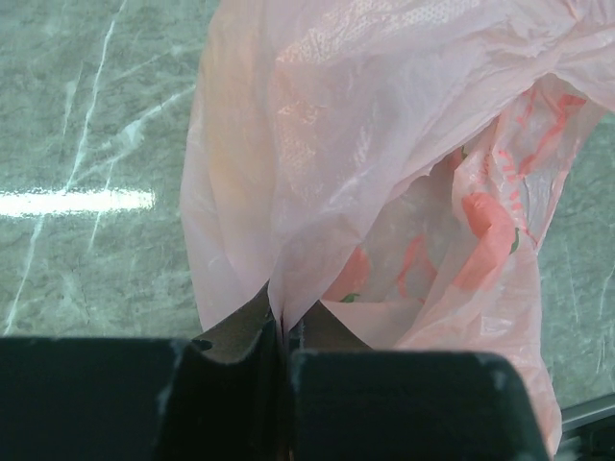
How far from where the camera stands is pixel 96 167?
237 millimetres

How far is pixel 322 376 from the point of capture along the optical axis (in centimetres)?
3.2

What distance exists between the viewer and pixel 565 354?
1.213ft

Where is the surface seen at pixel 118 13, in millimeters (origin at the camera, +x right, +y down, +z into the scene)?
(-124, -146, 247)

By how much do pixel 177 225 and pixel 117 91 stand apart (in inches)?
3.75

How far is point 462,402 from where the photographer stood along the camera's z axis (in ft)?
0.10

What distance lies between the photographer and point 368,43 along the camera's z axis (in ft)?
0.50

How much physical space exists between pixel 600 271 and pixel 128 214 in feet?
1.50

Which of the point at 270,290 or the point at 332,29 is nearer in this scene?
the point at 270,290

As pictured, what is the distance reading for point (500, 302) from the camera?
19.4 cm

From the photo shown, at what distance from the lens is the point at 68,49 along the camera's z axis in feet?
0.77

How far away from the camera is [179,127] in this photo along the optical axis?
256 millimetres

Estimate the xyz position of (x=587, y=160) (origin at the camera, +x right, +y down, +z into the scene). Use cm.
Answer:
(30.1, -7.7, 39.8)

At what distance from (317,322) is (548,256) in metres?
0.36

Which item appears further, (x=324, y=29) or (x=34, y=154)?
(x=34, y=154)

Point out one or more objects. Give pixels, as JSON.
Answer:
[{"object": "pink film", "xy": [384, 144]}]

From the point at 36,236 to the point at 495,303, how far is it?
0.868ft

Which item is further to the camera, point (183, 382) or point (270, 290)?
point (270, 290)
